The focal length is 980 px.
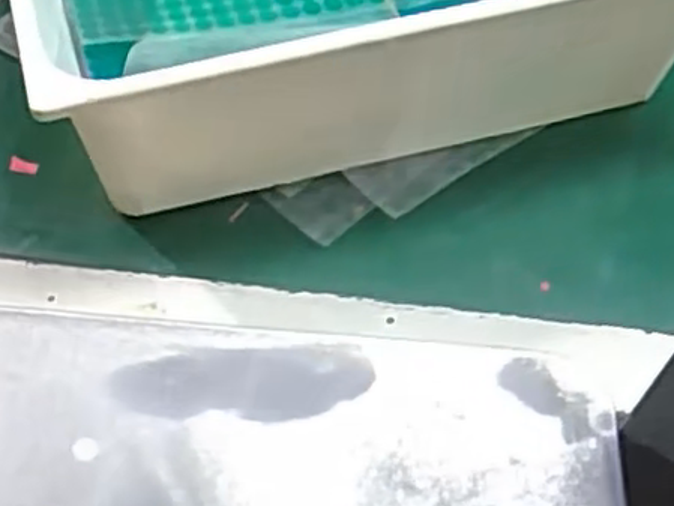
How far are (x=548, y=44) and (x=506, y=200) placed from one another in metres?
0.089

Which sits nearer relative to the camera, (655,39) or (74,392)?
(74,392)

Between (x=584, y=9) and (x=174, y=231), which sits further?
(x=174, y=231)

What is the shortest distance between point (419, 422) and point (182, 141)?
18.5 cm

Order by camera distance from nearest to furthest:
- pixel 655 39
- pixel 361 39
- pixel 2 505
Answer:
pixel 2 505 → pixel 361 39 → pixel 655 39

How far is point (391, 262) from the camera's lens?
0.498 m

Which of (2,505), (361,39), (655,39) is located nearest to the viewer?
(2,505)

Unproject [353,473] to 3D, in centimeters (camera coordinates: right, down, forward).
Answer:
(0.4, 6.7, 30.4)

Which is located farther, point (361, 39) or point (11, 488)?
point (361, 39)

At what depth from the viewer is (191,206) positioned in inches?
19.94

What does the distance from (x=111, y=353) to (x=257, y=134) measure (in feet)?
0.530

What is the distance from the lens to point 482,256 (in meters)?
0.504

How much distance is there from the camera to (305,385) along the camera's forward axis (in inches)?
12.44

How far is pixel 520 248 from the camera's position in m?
0.509

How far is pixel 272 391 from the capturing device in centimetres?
31.5

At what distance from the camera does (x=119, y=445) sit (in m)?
0.304

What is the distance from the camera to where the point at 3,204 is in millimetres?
512

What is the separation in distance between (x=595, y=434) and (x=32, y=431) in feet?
0.576

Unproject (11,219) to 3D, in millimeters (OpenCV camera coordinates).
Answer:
(-175, -18, 509)

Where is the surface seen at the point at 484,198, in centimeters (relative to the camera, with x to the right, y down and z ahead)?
(7.4, -2.8, 51.6)

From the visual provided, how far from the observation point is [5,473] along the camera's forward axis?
0.297 m

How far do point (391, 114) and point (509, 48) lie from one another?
0.203 ft

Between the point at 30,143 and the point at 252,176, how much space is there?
134mm
